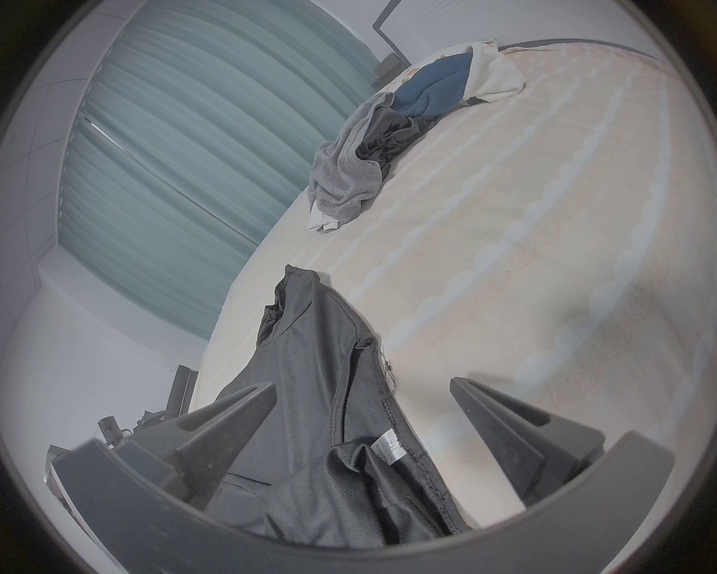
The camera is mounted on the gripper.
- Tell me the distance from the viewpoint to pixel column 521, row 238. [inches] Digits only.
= 4.4
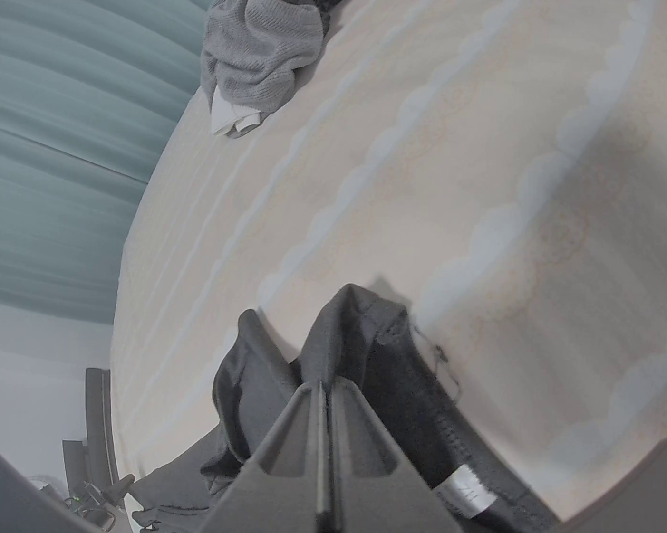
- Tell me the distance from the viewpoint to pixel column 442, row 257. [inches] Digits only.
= 3.9
